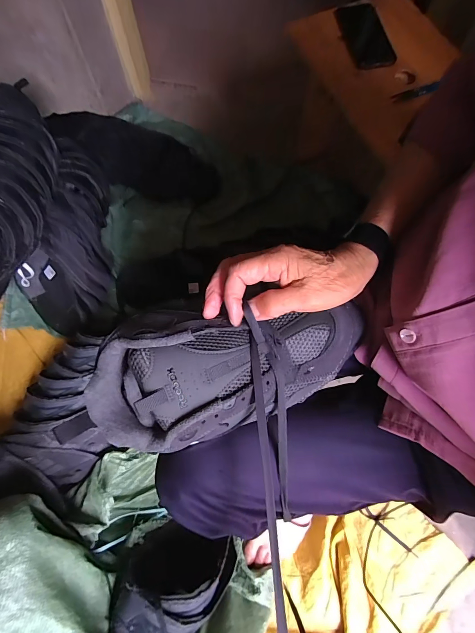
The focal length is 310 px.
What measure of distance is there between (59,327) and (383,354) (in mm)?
767

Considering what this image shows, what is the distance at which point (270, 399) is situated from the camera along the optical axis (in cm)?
28.2

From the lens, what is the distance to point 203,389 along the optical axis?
257 millimetres

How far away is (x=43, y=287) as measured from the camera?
816 millimetres

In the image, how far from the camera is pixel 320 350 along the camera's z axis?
0.942ft

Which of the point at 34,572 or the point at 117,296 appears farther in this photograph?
the point at 117,296

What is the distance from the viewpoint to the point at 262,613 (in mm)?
564

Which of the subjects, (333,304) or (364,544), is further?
(364,544)

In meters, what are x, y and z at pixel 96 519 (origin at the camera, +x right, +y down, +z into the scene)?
(-0.250, 0.365, 0.577)

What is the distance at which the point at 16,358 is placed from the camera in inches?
31.26

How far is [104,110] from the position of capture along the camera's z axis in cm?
96.8

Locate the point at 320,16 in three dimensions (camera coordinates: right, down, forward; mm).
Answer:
(168, -597, 609)

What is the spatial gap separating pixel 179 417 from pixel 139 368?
5.1cm

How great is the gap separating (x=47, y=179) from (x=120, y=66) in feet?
2.108

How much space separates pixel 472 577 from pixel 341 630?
0.972ft

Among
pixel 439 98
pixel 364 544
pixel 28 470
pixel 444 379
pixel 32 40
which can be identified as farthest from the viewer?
pixel 32 40

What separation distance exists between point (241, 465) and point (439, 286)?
0.765 feet

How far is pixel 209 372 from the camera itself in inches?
10.18

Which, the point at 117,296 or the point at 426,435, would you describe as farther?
the point at 117,296

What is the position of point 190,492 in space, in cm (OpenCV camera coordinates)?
(-4.2, 16.4, 29.5)

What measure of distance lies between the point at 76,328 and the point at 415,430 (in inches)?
29.39

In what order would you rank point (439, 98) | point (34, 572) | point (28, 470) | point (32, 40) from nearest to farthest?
point (439, 98)
point (34, 572)
point (28, 470)
point (32, 40)

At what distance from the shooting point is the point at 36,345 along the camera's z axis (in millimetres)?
801
